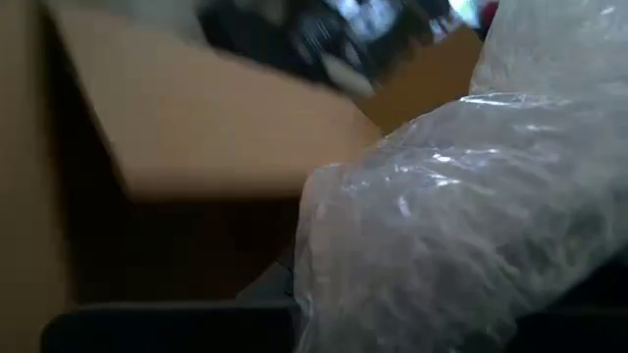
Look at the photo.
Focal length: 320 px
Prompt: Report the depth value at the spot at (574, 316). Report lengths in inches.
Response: approximately 1.3 in

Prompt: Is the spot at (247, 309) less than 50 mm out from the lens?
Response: yes

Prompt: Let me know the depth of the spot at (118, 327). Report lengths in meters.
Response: approximately 0.034 m

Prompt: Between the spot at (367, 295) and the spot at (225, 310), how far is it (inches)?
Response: approximately 1.1 in

